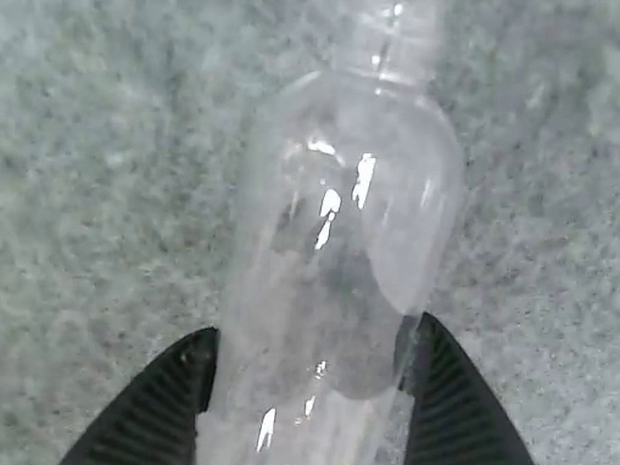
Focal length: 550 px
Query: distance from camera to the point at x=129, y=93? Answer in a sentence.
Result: I'd say 12.2cm.
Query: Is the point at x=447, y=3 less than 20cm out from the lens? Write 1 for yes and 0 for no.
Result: 1
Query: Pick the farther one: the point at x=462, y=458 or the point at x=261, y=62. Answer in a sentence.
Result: It's the point at x=261, y=62.
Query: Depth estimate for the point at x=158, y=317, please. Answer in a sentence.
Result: It's 13.8cm away.
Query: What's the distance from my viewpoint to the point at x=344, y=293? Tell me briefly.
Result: 12.9cm.
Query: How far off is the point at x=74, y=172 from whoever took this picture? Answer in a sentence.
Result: The depth is 12.5cm.
